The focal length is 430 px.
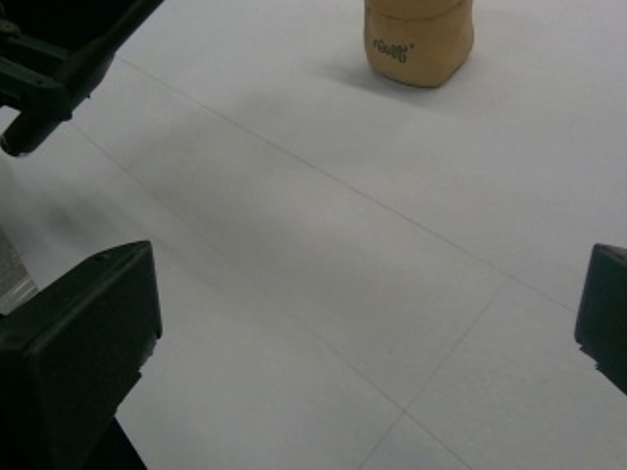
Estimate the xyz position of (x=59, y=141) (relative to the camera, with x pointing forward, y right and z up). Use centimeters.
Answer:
(42.8, -25.1, 9.2)

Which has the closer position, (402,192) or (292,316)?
(292,316)

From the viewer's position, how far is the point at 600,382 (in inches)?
7.40

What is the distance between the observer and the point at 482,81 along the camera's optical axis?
0.32 meters

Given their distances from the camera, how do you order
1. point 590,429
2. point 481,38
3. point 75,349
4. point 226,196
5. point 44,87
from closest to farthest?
point 75,349
point 590,429
point 44,87
point 226,196
point 481,38

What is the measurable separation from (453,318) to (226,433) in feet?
0.44

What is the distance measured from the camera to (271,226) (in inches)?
11.54

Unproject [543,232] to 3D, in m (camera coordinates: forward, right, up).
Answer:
(0.236, 0.130, 0.002)

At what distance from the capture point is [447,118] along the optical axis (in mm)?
305

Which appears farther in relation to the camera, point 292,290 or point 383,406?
point 292,290

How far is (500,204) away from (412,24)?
13.8 cm

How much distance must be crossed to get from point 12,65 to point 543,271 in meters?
0.29

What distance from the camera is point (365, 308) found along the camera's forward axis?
24.0 cm

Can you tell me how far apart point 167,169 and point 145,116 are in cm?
9.1

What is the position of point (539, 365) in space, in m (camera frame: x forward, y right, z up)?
(0.199, 0.108, -0.062)

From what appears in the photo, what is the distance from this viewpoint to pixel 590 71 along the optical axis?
0.29m

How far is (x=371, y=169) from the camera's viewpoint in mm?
298

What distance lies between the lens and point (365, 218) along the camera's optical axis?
10.83 inches

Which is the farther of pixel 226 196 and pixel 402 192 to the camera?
pixel 226 196

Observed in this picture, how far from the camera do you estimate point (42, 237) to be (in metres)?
0.35

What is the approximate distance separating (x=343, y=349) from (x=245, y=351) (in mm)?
57

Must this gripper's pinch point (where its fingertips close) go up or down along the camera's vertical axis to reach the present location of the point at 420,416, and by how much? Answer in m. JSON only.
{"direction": "down", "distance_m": 0.080}

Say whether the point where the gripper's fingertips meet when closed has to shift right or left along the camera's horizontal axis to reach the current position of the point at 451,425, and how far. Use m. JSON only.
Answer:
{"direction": "right", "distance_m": 0.052}

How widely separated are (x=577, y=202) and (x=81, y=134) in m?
0.43

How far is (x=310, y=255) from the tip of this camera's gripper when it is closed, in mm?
159

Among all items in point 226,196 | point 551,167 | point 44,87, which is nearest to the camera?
point 44,87

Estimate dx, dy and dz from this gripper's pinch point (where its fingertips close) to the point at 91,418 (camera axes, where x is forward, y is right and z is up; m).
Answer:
(-0.045, -0.047, -0.022)
